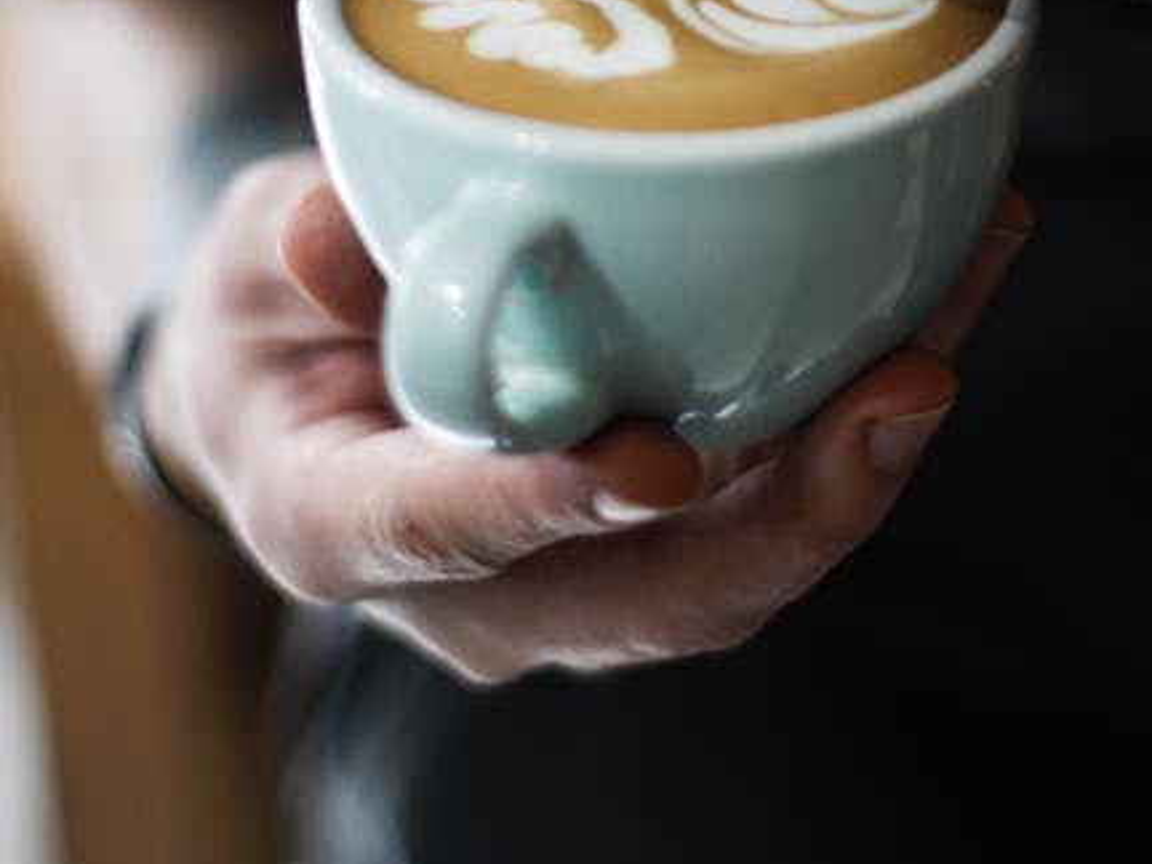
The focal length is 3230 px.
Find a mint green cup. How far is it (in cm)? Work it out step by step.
Location: (646, 230)
Edges: (348, 209), (972, 246)
Apparent size = sqrt((972 - 348)**2 + (246 - 209)**2) = 625 px
Physical size ~ 7.8 cm
Distance = focal length * physical size / apparent size = 3230 * 7.8 / 625 = 40.3 cm
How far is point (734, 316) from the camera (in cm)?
41.1
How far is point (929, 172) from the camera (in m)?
0.411
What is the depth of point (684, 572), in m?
0.450
